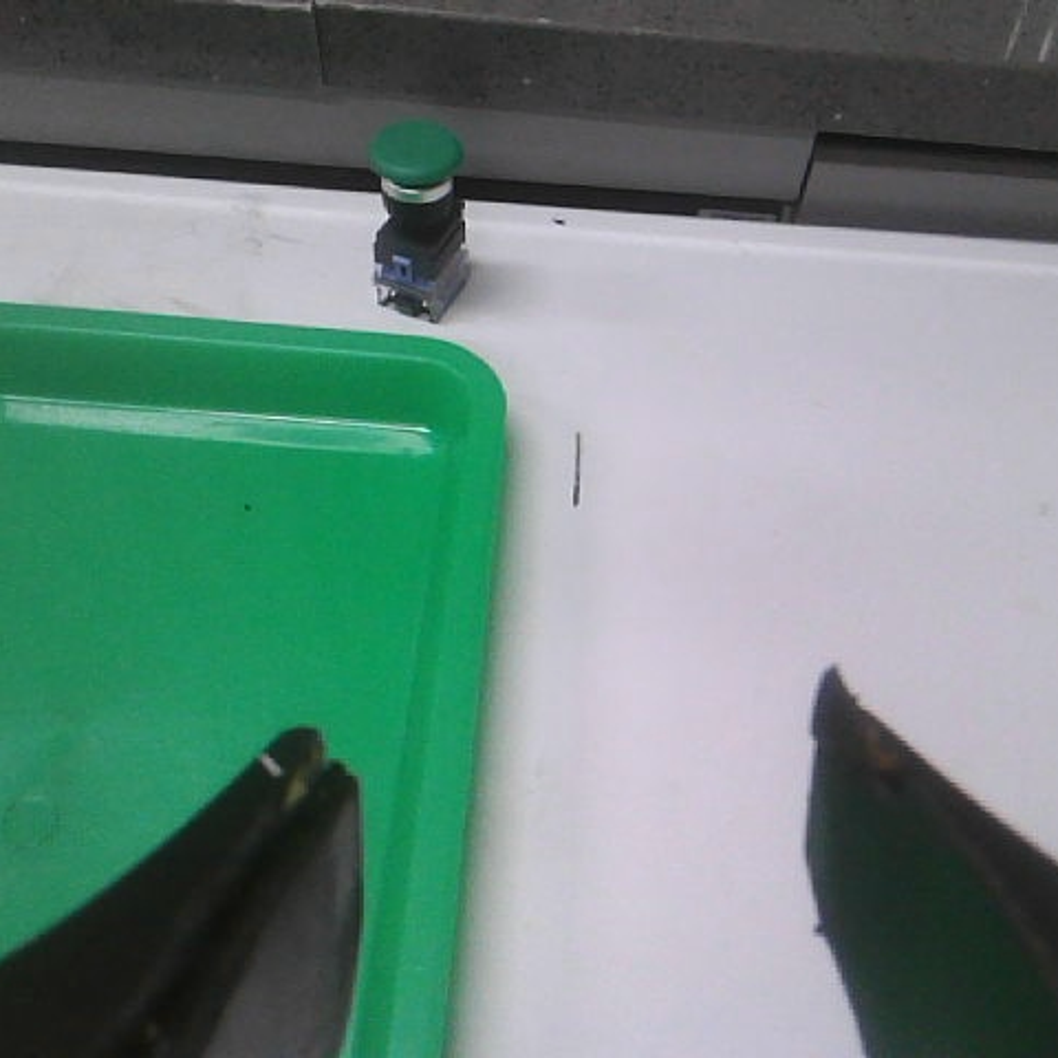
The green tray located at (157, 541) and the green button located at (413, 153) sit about 17.7 cm from each other.
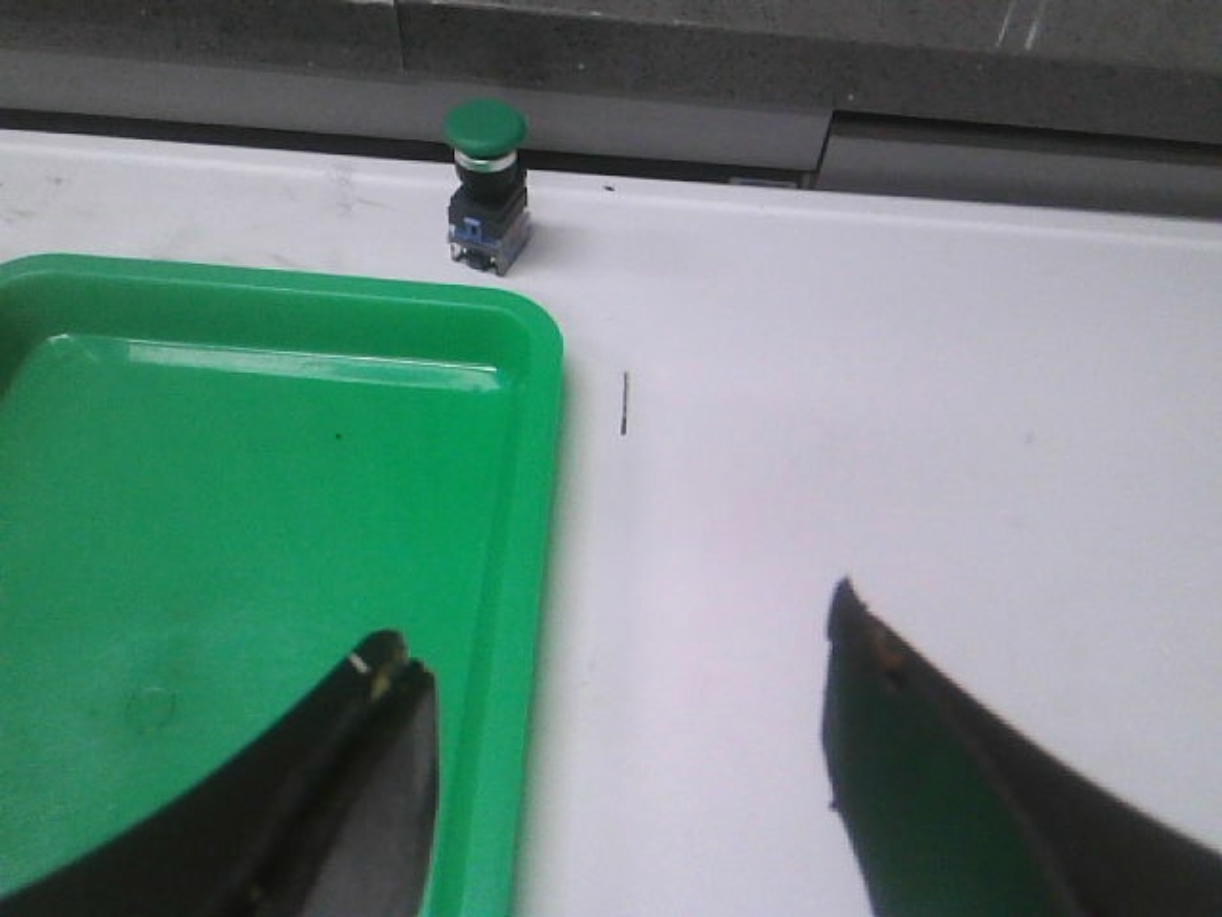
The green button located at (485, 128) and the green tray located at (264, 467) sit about 17.8 cm from each other.
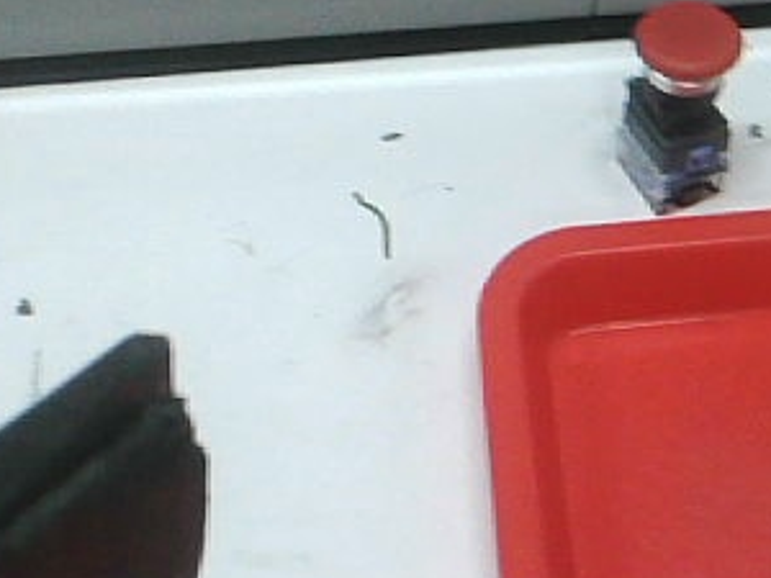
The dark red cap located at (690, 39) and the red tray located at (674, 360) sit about 11.1 cm from each other.
